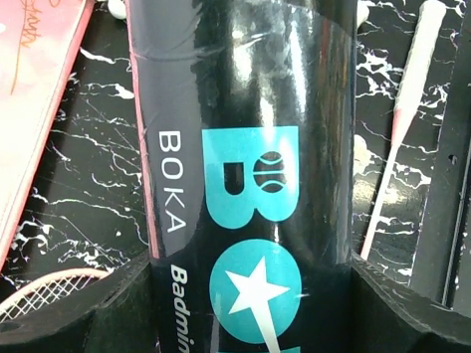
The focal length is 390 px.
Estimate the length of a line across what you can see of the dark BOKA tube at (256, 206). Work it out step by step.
Actual size ≈ 5.7 cm
Edges: (146, 206), (351, 206)
Apparent size = 351 - 146 = 205 px
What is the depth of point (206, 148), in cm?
9.2
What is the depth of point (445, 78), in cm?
46.4
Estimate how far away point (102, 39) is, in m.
0.472
